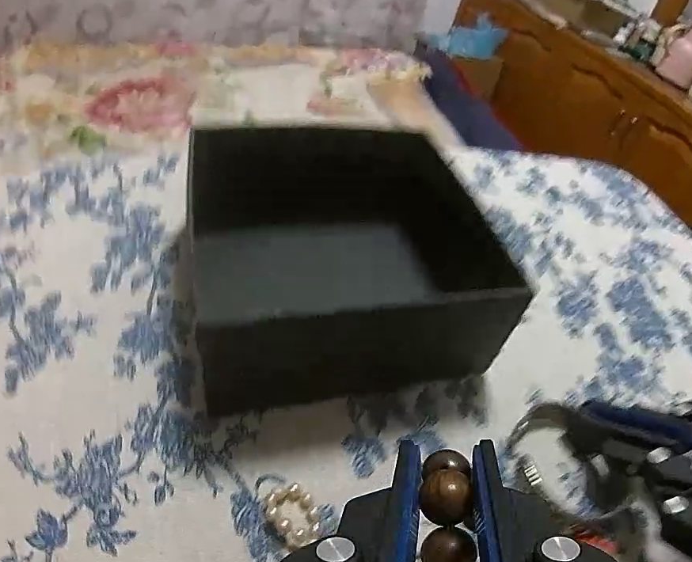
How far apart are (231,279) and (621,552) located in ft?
0.72

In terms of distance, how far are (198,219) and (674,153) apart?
140.2 centimetres

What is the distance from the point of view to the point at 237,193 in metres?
0.25

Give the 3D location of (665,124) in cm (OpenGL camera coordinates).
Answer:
(91.2, 49.9, -116.9)

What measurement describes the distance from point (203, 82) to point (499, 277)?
1.07 m

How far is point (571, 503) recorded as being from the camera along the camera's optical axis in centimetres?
17.5

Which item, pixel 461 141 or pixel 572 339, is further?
pixel 461 141

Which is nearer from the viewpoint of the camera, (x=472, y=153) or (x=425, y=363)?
(x=425, y=363)

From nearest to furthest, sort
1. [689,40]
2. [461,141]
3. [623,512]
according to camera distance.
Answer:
[623,512]
[461,141]
[689,40]

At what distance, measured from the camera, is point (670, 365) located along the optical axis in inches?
9.70

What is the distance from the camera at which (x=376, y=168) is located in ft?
0.88

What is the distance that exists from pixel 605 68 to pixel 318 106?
3.258ft

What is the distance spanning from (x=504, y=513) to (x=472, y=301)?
0.10 m

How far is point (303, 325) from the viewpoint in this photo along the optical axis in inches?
6.15

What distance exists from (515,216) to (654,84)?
1.35 metres

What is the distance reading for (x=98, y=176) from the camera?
0.920ft

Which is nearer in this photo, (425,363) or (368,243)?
(425,363)

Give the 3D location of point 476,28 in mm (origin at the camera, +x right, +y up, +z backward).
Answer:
(502, 1108, -1853)

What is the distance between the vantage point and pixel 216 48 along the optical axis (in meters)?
1.24

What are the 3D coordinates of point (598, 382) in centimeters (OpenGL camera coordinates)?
(13.2, -5.2, -22.7)

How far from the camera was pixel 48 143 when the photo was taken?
794 mm

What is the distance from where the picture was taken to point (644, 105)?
122.5 centimetres

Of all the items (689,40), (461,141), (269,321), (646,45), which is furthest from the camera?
(646,45)
